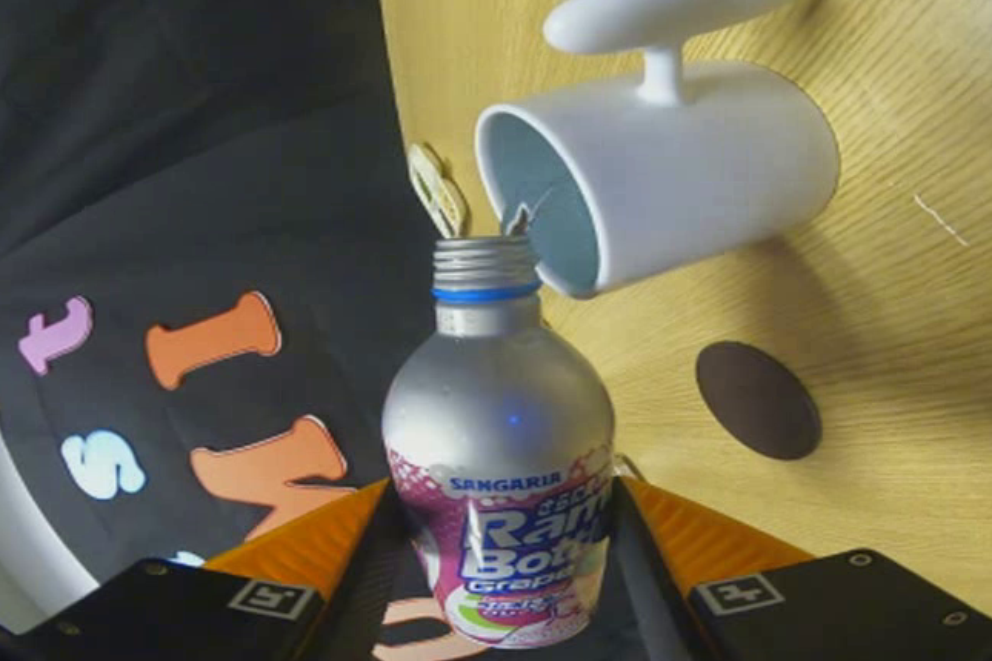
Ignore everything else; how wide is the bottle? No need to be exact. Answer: From the image, the width of the bottle is estimated at 5 centimetres.
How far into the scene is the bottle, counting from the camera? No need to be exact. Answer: The camera sees the bottle at a depth of 11 centimetres.
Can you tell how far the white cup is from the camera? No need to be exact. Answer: The z-distance from the camera to the white cup is 11 centimetres.
